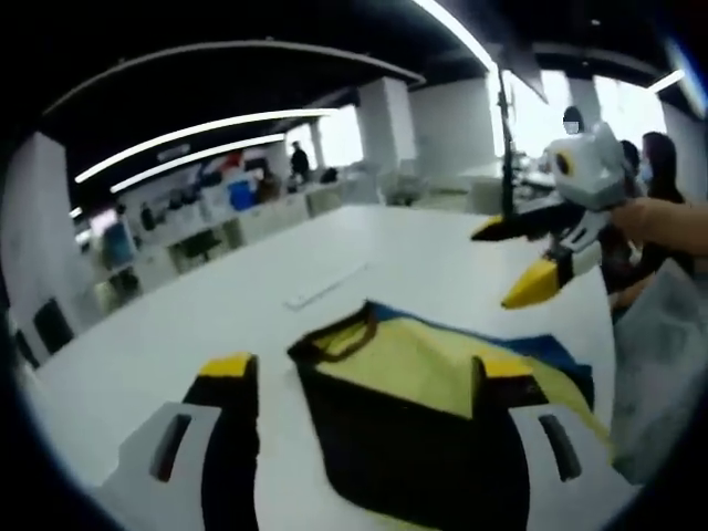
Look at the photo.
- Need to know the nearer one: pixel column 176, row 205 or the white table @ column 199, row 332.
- Pretty sure it's the white table @ column 199, row 332.
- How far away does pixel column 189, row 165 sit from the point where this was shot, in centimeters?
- Roughly 533.7 cm.
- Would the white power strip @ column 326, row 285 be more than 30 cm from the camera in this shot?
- Yes.
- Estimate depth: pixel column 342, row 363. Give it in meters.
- Approximately 0.304 m.
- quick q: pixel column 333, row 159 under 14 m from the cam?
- Yes.
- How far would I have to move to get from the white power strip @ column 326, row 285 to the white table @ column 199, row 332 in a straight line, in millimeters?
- They're about 316 mm apart.
